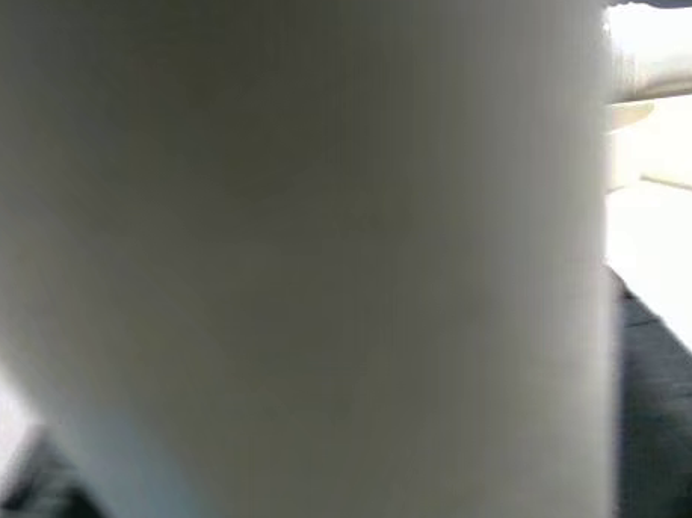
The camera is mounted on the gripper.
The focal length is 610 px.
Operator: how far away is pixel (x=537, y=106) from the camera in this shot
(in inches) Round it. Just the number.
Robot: 2
